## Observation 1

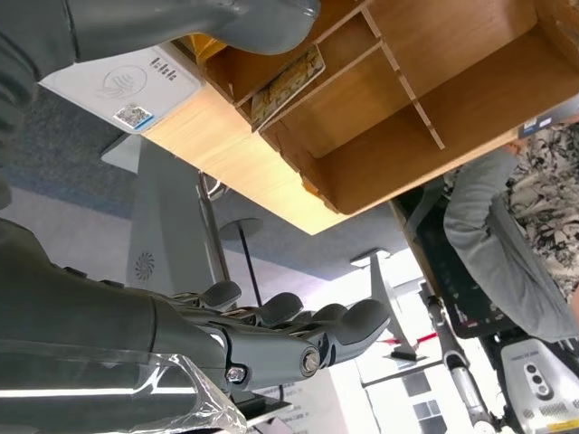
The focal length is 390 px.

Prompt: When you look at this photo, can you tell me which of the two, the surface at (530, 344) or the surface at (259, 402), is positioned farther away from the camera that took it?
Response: The surface at (530, 344).

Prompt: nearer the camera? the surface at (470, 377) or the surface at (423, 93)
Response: The surface at (423, 93).

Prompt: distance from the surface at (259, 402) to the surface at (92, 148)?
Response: 114 centimeters.

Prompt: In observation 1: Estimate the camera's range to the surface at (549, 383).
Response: 163 centimeters.

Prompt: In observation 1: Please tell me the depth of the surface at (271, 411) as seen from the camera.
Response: 122 centimeters.

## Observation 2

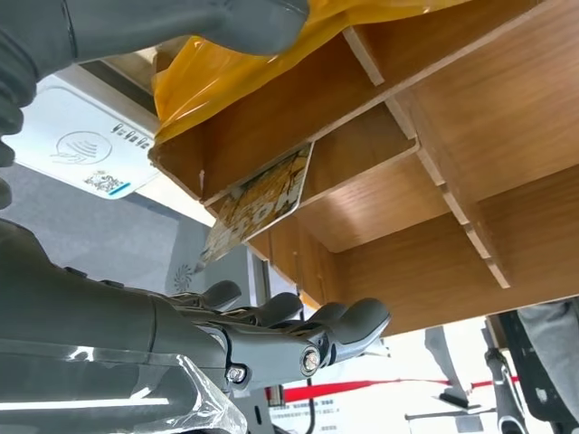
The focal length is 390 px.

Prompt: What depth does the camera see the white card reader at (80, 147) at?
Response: 22 centimeters.

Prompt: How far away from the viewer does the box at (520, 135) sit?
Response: 20 centimeters.

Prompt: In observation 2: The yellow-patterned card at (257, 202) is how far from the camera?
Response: 15 centimeters.

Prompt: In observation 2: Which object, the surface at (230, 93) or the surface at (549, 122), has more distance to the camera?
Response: The surface at (549, 122).

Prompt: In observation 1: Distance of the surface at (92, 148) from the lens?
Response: 150 centimeters.

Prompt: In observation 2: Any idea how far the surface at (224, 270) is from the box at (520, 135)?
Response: 116 centimeters.

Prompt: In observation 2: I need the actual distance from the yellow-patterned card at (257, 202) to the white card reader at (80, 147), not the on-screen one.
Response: 14 centimeters.

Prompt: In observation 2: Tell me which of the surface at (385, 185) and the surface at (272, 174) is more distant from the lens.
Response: The surface at (385, 185).

